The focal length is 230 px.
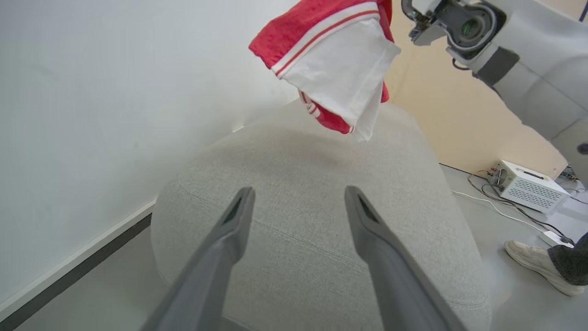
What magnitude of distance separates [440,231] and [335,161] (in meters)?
0.208

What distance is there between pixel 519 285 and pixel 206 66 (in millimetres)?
1270

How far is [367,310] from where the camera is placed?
28.6 centimetres

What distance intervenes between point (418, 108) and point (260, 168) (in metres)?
1.301

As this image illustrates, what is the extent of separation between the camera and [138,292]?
0.496 metres

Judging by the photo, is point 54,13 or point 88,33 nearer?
point 54,13

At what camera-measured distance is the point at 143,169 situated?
565mm

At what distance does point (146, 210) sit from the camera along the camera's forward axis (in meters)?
0.621

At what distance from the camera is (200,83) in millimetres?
648

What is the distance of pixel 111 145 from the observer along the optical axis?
0.465 metres

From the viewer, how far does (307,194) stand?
35.4 cm

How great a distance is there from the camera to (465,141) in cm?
133.2

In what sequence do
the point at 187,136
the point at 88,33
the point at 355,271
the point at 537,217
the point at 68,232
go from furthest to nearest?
the point at 537,217 > the point at 187,136 > the point at 68,232 > the point at 88,33 > the point at 355,271

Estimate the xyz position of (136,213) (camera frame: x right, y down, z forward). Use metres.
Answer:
(-0.424, 0.102, 0.595)

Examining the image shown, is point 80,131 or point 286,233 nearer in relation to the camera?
point 286,233

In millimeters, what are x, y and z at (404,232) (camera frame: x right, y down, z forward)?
(162, 84, 328)

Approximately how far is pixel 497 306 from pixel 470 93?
1078mm
